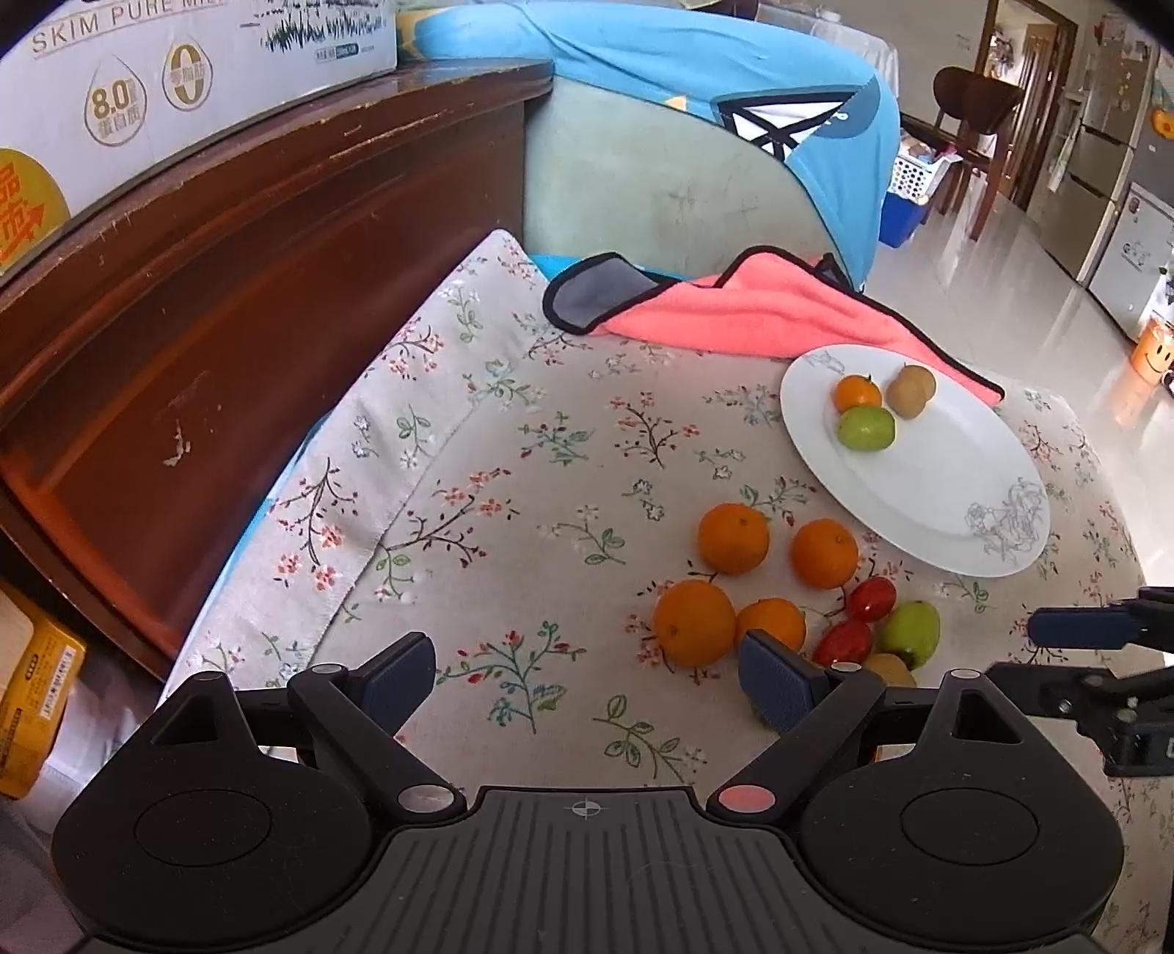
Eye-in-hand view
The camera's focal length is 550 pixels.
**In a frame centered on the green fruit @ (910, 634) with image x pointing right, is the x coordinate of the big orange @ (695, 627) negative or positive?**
negative

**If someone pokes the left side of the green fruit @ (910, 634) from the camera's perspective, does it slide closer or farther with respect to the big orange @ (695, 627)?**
farther

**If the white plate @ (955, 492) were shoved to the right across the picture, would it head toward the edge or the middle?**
the edge

